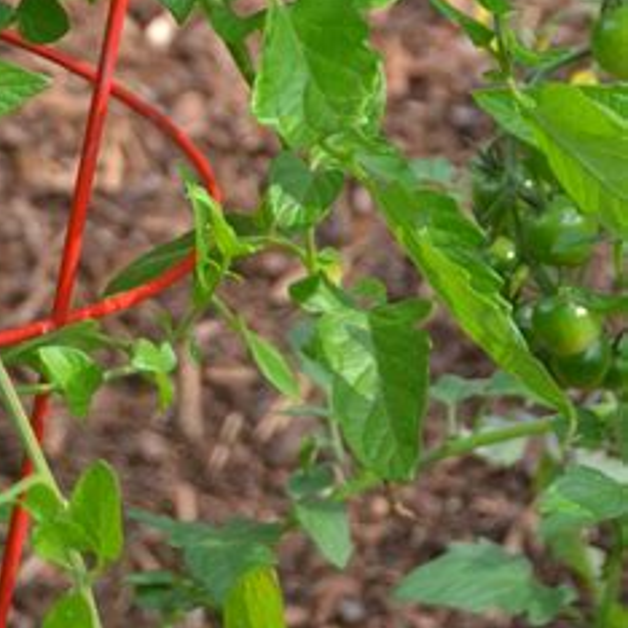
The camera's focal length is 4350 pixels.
Longest side of the green leaf near (454, 264) — how long? I need it in meters. 0.11 m
Tell me the distance from the viewpoint to the vertical wire support near (111, 57). I need it in meters. 1.47 m
Depth estimate for the green leaf near (454, 264), please. I need it in meters. 1.43 m
